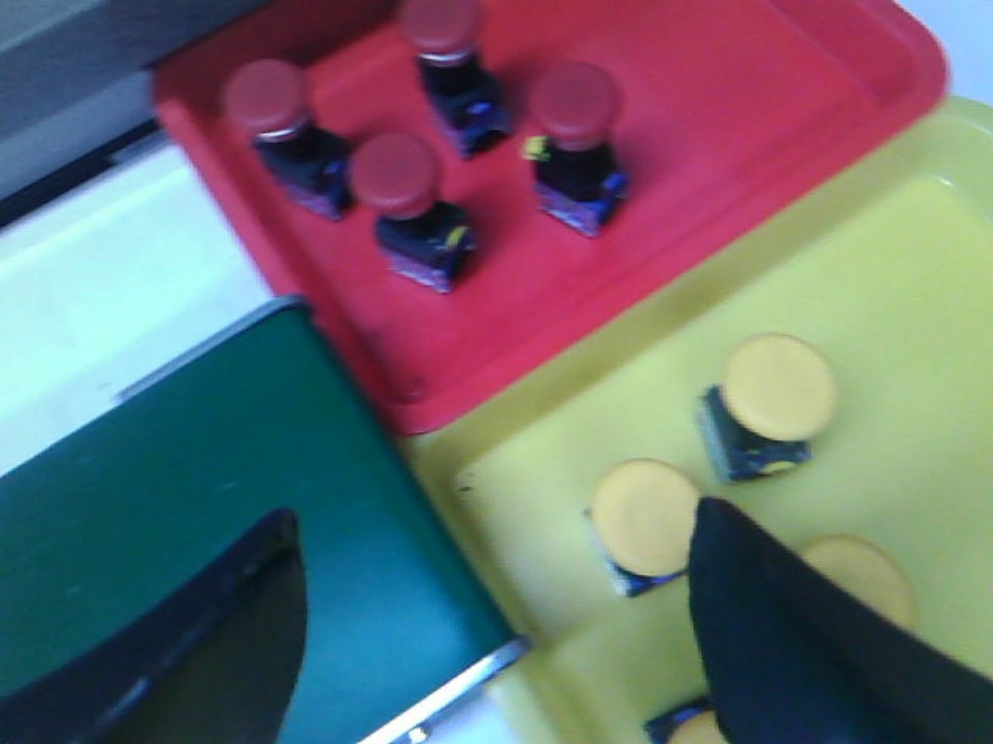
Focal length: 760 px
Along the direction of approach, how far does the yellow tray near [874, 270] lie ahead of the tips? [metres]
Something like 0.249 m.
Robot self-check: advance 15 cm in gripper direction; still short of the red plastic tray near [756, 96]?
yes
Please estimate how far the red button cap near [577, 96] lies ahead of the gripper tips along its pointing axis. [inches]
Still 9.1 in.
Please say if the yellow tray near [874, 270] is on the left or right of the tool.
Right, I think.
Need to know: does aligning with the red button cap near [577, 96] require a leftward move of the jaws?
no
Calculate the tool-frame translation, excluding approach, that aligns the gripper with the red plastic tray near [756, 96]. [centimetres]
Move the gripper 13.1 cm right and 5.6 cm up.
